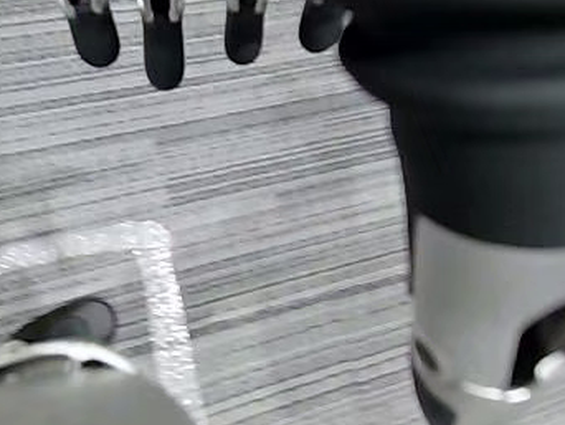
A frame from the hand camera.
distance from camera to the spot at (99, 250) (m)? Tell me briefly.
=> 0.533 meters, roughly.
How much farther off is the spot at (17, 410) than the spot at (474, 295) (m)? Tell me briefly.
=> Looks like 0.105 meters.
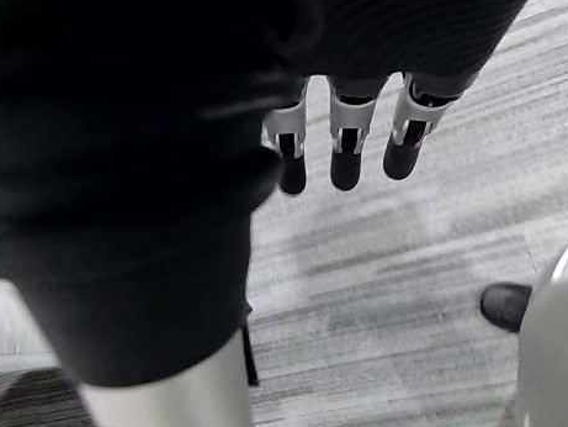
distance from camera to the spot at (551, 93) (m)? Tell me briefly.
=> 0.520 meters, roughly.
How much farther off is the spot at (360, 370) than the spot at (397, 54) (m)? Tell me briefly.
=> Looks like 0.496 meters.
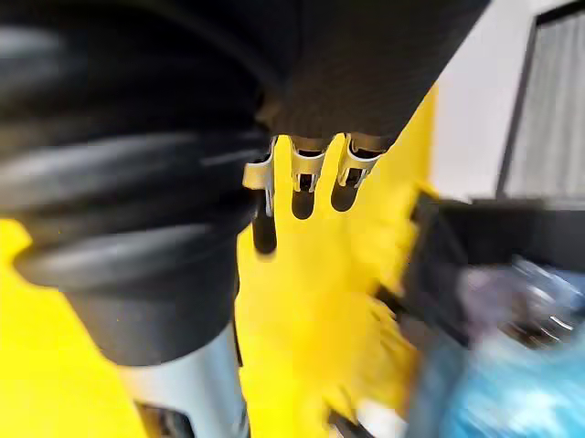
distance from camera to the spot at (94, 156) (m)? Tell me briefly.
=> 0.042 meters, roughly.
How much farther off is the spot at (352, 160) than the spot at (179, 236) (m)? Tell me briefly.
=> Looks like 0.078 meters.
